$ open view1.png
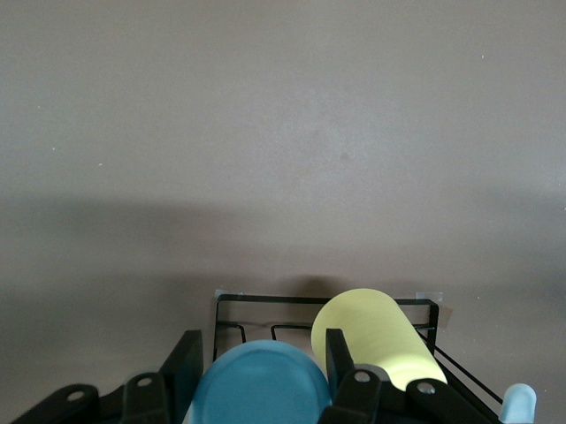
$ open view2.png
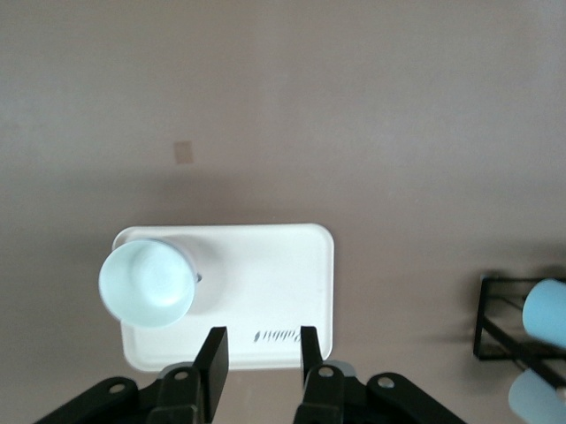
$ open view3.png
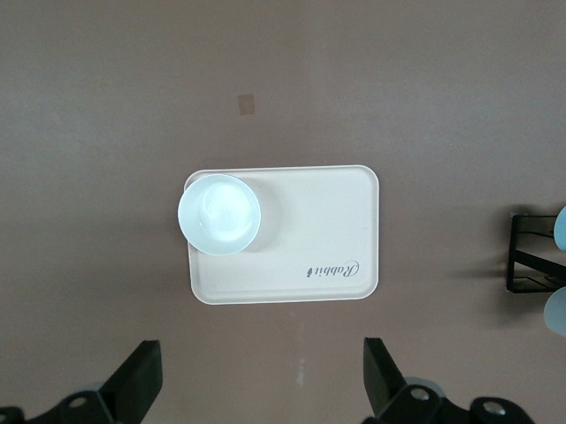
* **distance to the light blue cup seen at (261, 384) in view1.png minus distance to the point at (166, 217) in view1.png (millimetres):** -193
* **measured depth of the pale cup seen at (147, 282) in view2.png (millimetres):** 474
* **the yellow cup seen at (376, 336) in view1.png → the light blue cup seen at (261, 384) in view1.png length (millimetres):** 112
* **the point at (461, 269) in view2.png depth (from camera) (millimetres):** 501
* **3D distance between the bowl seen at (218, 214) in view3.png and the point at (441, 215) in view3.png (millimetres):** 360
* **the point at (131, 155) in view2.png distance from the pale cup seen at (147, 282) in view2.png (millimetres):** 175
